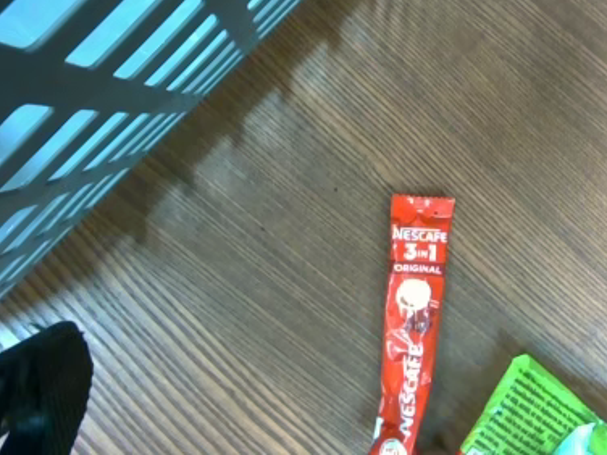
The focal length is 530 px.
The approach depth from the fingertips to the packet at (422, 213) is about 17.4 cm.
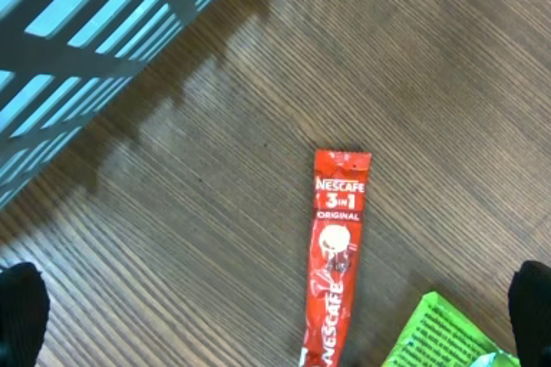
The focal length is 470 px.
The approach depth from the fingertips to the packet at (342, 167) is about 17.4 cm.
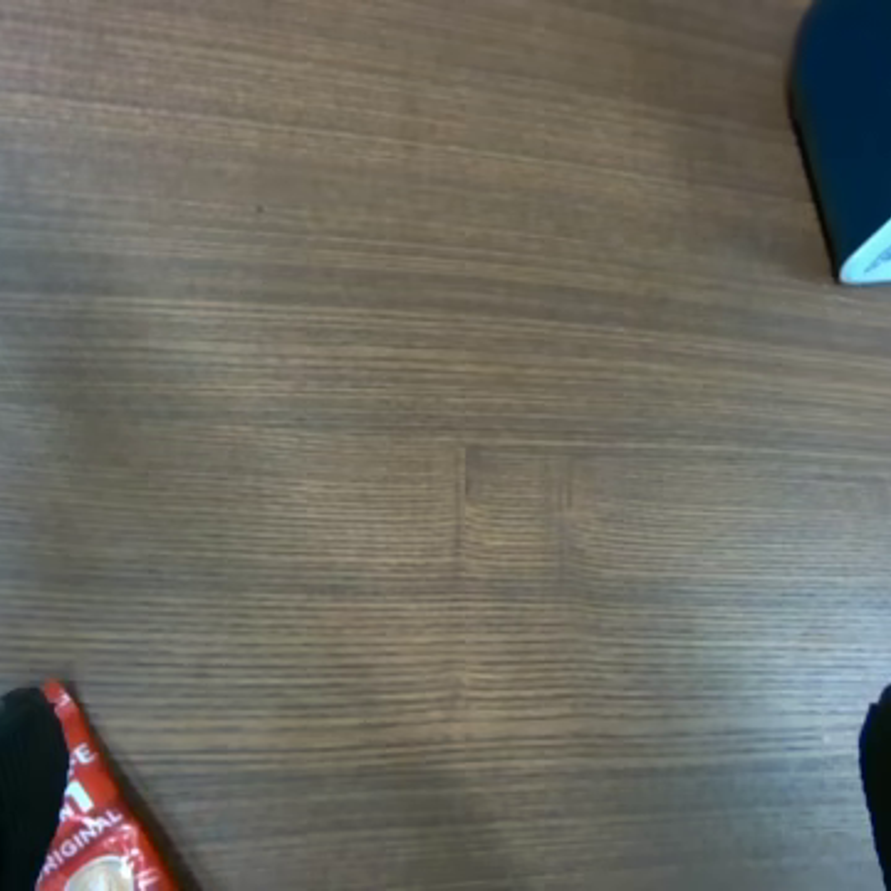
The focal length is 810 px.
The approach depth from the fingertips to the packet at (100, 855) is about 6.7 cm.
